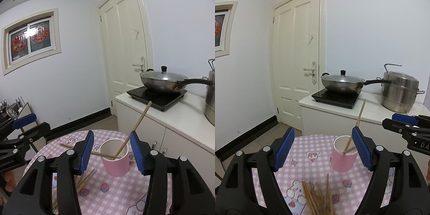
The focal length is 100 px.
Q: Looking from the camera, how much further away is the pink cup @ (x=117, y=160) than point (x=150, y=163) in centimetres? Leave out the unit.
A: 15.2
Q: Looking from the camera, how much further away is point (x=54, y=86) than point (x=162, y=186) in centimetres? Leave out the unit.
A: 135.9
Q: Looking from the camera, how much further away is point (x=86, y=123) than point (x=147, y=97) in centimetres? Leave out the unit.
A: 128.3
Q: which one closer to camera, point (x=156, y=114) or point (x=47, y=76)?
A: point (x=156, y=114)
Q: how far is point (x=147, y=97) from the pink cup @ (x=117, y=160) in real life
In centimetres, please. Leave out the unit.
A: 39.9
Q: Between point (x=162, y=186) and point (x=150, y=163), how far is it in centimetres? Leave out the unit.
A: 2.7
